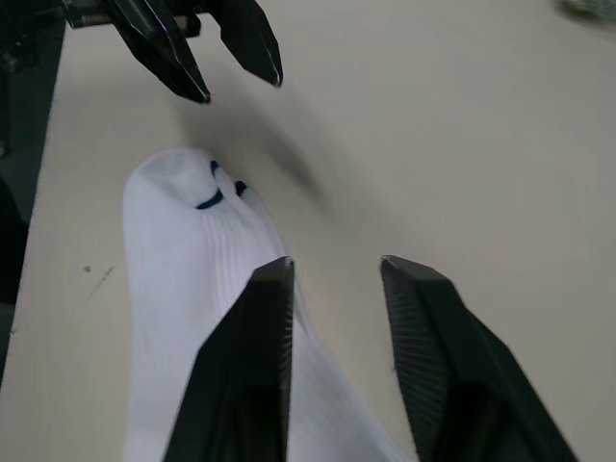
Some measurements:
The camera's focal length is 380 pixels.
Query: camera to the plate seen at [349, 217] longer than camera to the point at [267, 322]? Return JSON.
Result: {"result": null}
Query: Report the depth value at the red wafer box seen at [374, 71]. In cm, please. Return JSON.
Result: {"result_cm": null}
